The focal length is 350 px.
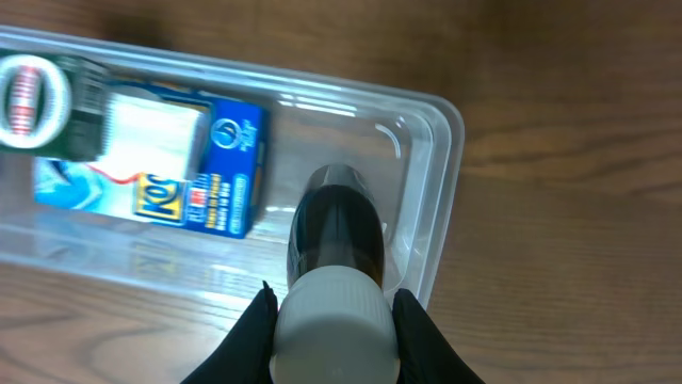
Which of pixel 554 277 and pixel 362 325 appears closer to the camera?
pixel 362 325

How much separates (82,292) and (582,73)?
0.45 meters

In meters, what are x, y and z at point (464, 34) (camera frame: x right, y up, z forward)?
(0.092, 0.113, 0.250)

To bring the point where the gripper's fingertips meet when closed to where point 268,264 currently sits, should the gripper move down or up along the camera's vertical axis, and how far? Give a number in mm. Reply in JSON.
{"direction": "down", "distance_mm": 26}

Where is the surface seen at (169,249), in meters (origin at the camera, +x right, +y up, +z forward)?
(-0.142, -0.049, 0.291)

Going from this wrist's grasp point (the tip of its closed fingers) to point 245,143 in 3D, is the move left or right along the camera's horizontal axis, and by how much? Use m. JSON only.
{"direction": "left", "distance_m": 0.064}

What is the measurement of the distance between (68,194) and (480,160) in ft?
1.02

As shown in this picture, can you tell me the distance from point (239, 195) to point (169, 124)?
65 mm

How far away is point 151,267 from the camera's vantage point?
29.5 cm

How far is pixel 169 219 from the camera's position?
25.0 cm

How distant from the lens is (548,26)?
9.69 inches

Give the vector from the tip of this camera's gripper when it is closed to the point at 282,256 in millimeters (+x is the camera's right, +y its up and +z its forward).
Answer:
(-45, -20, 192)

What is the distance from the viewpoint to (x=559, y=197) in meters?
0.27

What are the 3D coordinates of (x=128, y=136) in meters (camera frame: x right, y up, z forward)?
(-0.132, 0.034, 0.216)

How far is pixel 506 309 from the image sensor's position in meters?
0.29

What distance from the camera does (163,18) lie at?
0.26 meters

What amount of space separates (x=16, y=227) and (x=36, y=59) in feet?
0.61

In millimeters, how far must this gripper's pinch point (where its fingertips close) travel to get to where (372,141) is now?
188

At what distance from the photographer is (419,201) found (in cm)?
27.3

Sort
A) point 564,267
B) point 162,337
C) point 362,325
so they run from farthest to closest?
point 162,337 → point 564,267 → point 362,325

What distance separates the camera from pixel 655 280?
0.904ft

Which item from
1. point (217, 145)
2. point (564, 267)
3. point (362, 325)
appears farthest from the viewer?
point (564, 267)

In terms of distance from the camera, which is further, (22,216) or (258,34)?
(22,216)

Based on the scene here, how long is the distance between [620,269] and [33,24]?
1.637ft

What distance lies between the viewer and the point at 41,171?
0.825 ft

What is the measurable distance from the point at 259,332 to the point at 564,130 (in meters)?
0.28

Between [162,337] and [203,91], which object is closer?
[203,91]
